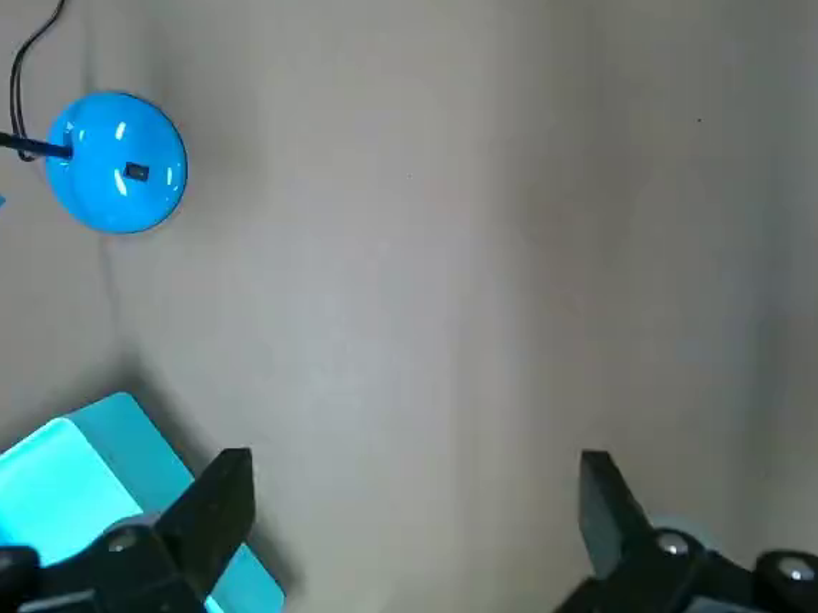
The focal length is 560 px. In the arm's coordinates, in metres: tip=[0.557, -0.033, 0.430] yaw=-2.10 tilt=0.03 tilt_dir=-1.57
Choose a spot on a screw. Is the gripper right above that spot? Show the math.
Screw: at (792, 567)
Going straight down, the gripper lands at: (439, 279)
Error right in the image ≈ 0.064 m
Error up in the image ≈ 0.011 m (as if seen from straight overhead; perspective puts the point's pixel below the landing spot)
Image right, in the arm's axes = (cos(yaw), sin(yaw)) = (cos(-2.10), sin(-2.10)) = (-0.505, -0.863)
Image up, in the arm's axes = (-sin(yaw), cos(yaw)) = (0.863, -0.505)
Move = error right × image right + error up × image up = 0.064 × (-0.505, -0.863) + 0.011 × (0.863, -0.505) = (-0.023, -0.061) m
Target = tip + move = (0.557, -0.033) + (-0.023, -0.061) = (0.534, -0.094) m
Length of the move = √((-0.023)² + (-0.061)²) = 0.065 m
Lined up (within 0.02 m)? 0.065 ≥ 0.02, so no
